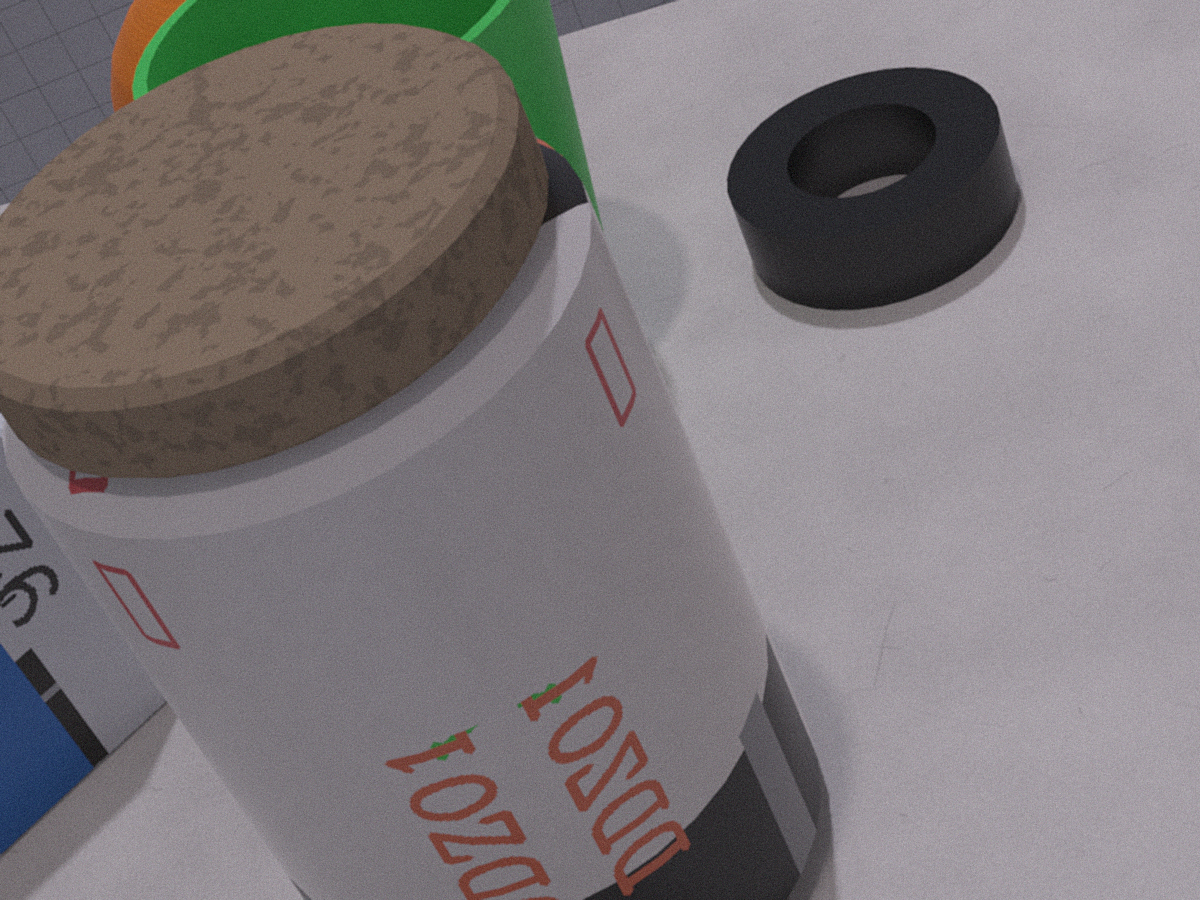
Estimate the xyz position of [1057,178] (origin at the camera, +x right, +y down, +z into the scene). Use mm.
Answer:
(96, -57, 455)

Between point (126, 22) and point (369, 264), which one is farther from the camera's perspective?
point (126, 22)

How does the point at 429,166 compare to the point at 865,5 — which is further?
the point at 865,5

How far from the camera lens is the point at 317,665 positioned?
27.3cm

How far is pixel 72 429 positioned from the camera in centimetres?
25.7

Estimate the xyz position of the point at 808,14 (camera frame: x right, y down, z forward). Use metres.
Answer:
(0.052, -0.108, 0.537)

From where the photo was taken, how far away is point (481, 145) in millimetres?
264

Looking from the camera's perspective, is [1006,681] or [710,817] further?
[1006,681]

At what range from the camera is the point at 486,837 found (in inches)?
11.64

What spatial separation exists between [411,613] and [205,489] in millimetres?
30

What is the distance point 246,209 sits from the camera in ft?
0.891

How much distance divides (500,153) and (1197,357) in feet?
0.608

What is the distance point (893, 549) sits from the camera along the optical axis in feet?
1.283

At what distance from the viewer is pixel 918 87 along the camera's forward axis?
18.21 inches

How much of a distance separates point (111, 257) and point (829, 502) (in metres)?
0.171

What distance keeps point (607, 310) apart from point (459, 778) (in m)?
0.065

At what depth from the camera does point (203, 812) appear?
1.313ft

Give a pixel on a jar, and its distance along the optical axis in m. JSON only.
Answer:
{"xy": [395, 486], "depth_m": 0.258}
